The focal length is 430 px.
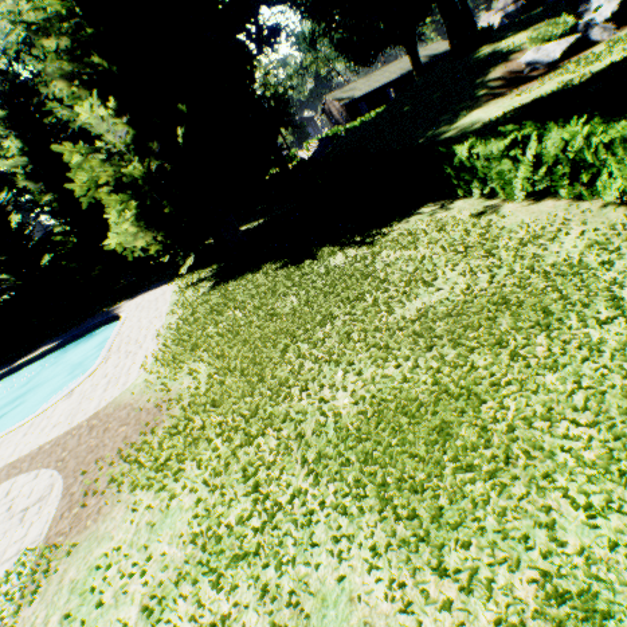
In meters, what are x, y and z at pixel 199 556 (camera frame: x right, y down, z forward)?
(-1.49, 3.14, 5.97)

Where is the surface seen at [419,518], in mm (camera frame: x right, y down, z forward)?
(1150, 2189, 4853)

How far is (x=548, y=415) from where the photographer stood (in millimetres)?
5174

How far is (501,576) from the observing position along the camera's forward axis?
409cm

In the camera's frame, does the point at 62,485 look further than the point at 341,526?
Yes

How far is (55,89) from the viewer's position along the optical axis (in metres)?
17.4

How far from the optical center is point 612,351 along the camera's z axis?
5561 millimetres

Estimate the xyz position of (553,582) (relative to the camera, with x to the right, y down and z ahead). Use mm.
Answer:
(2055, 2266, 3870)

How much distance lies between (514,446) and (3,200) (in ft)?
108

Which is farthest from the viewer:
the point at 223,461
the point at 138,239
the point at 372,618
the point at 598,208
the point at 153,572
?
the point at 138,239

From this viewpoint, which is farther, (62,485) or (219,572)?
(62,485)

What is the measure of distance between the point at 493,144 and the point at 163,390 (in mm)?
10576

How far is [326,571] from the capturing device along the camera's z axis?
16.2 feet

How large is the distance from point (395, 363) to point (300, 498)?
282cm

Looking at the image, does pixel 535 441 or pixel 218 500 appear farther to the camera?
pixel 218 500

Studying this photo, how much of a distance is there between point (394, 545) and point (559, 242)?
6590 mm

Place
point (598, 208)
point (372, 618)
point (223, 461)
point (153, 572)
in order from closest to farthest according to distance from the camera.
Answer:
point (372, 618)
point (153, 572)
point (223, 461)
point (598, 208)

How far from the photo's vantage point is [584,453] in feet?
15.3

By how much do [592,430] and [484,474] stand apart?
1.29 m

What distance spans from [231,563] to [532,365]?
15.4ft

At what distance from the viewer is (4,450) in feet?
41.5

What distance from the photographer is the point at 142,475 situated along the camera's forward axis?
27.0 ft

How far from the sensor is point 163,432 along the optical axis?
30.3 ft
